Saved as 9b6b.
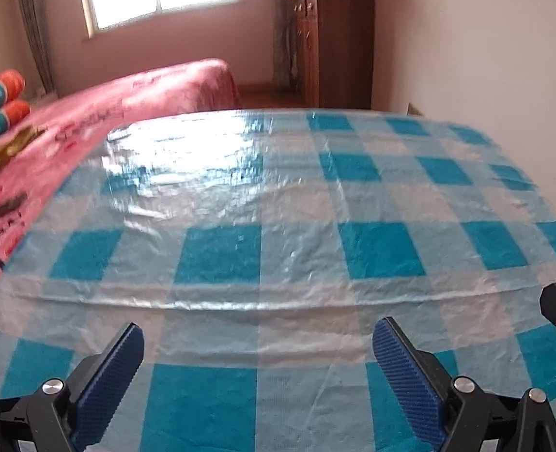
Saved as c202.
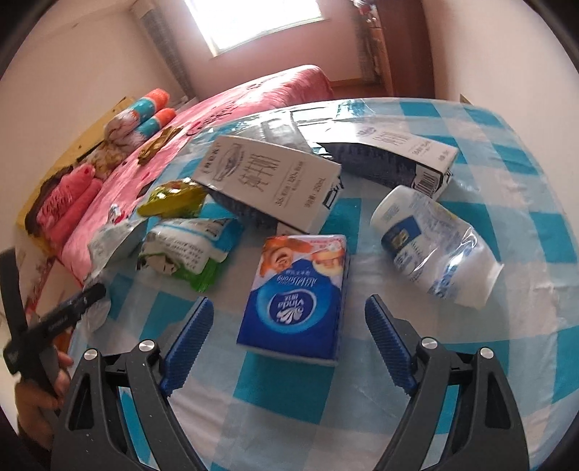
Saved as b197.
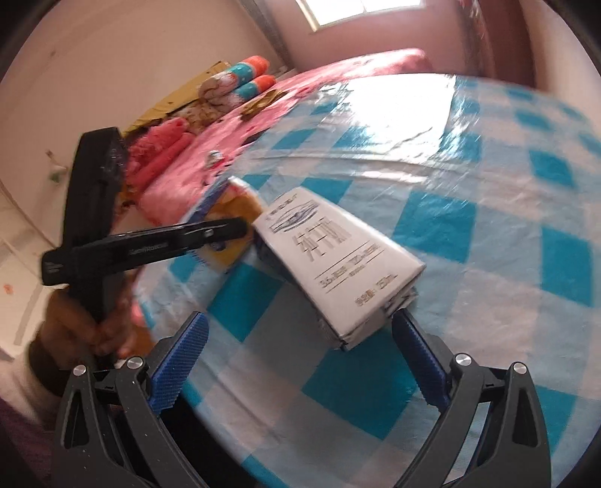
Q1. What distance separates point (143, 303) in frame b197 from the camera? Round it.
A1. Point (143, 303) in frame b197 has a depth from the camera of 25 cm.

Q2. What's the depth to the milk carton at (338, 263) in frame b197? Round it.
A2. The camera is separated from the milk carton at (338, 263) in frame b197 by 12 cm.

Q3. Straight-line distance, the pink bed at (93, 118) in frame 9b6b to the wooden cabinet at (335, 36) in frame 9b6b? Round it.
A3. Straight-line distance, the pink bed at (93, 118) in frame 9b6b to the wooden cabinet at (335, 36) in frame 9b6b: 121 cm.

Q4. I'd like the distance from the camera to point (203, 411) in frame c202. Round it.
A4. Point (203, 411) in frame c202 appears at a camera distance of 11 cm.

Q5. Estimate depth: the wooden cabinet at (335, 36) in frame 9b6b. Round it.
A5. The depth of the wooden cabinet at (335, 36) in frame 9b6b is 130 cm.

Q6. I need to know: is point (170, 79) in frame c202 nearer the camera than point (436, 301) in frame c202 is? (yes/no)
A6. No

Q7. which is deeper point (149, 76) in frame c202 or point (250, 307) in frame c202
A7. Of point (149, 76) in frame c202 and point (250, 307) in frame c202, the one sitting further away is point (149, 76) in frame c202.

